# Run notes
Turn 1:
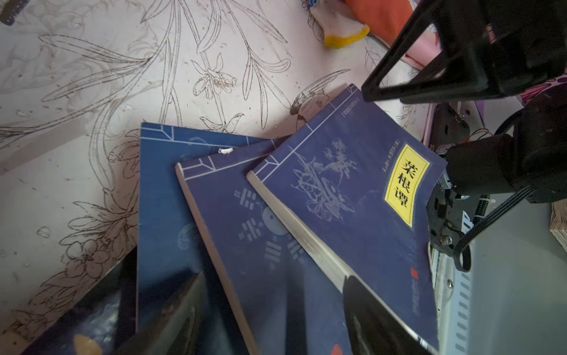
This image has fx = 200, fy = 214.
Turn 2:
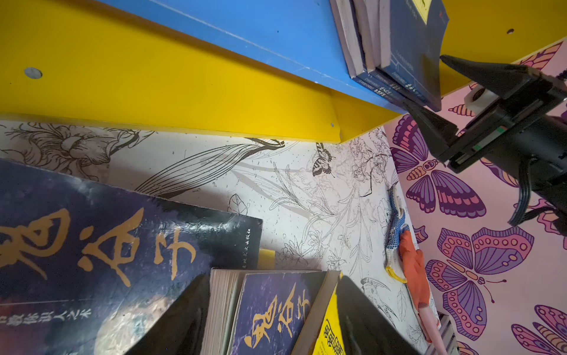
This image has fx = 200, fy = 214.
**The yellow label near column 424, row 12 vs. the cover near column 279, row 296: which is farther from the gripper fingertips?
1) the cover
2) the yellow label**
2

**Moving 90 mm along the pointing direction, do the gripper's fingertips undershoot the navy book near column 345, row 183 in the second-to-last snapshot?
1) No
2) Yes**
1

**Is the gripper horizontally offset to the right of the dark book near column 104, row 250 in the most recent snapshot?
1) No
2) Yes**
2

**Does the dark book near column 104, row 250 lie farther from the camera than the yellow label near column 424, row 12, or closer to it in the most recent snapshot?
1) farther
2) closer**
2

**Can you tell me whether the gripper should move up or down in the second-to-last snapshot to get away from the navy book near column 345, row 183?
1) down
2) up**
1

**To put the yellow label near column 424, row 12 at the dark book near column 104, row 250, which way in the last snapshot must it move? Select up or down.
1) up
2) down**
2

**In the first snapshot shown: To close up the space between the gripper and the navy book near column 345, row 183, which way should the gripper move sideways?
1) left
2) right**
2

